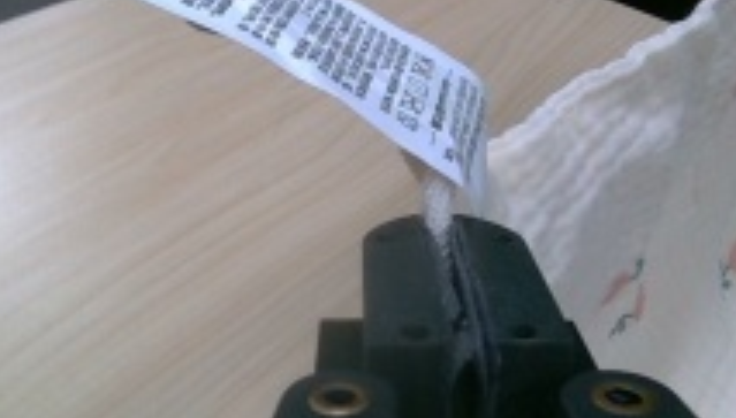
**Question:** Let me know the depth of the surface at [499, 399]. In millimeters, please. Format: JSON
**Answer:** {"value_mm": 73}

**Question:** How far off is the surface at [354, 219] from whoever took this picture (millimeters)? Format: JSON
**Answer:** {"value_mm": 366}

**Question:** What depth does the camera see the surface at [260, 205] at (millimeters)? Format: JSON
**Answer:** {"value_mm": 366}

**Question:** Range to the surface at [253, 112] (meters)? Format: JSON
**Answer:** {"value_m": 0.425}

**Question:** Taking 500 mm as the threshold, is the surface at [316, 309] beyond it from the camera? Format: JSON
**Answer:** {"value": false}

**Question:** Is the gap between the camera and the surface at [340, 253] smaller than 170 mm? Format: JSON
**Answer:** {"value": false}

